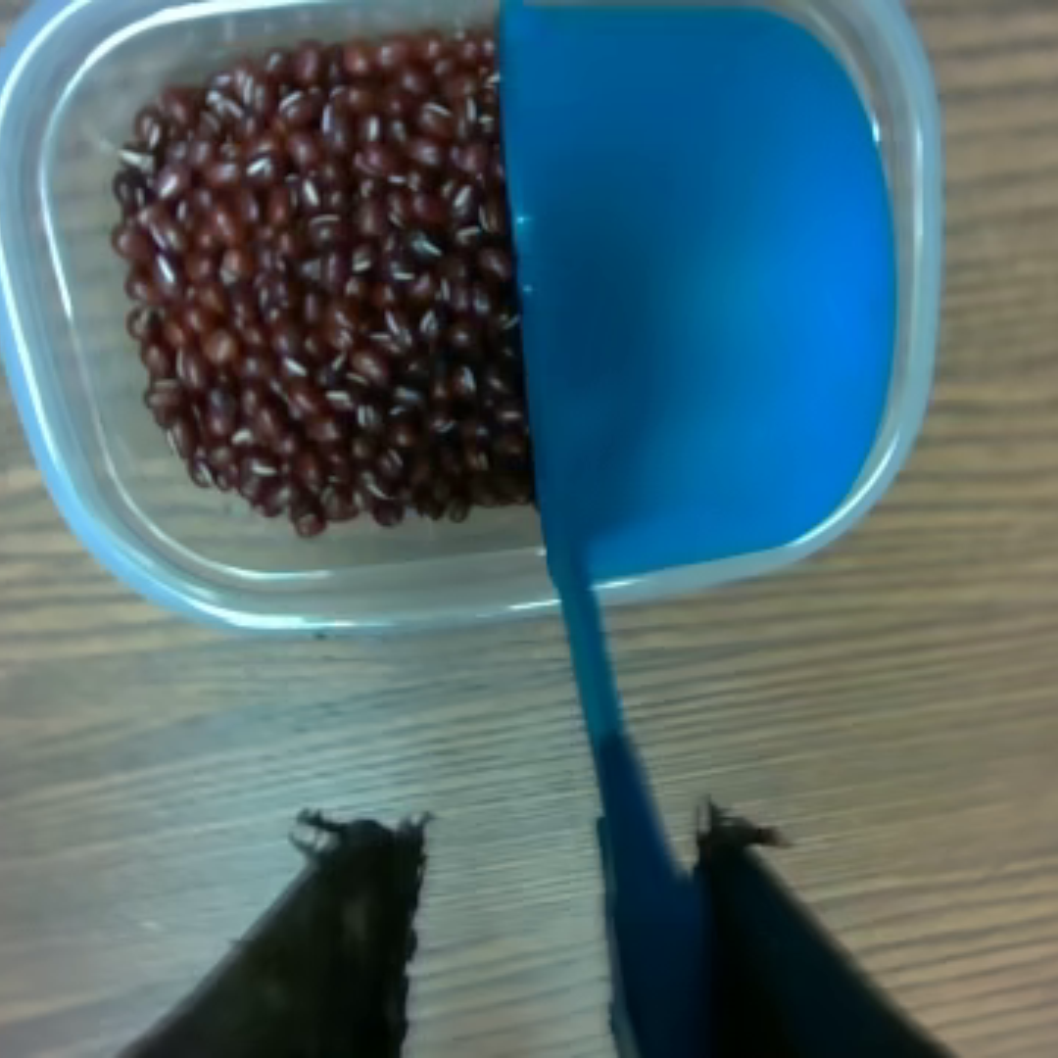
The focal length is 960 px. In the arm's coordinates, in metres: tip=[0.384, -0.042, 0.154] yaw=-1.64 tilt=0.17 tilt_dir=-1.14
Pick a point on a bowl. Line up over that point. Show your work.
Bowl: pixel (365, 562)
Going straight down, the gripper lands at: (486, 512)
Gap right in the picture ≈ -0.025 m
Gap up in the picture ≈ -0.011 m
Picture right, in the arm's axes = (cos(yaw), sin(yaw)) = (cos(-1.64), sin(-1.64)) = (-0.069, -0.998)
Picture up, in the arm's axes = (-sin(yaw), cos(yaw)) = (0.998, -0.069)
Move = gap right * picture right + gap up * picture up = -0.025 * (-0.069, -0.998) + (-0.011) * (0.998, -0.069) = (-0.009, 0.026) m
Target = tip + move = (0.384, -0.042) + (-0.009, 0.026) = (0.375, -0.016) m
Length of the move = sqrt((-0.009)^2 + 0.026^2) = 0.028 m
Lined up before moving (within 0.02 m)? 0.028 >= 0.02, so no
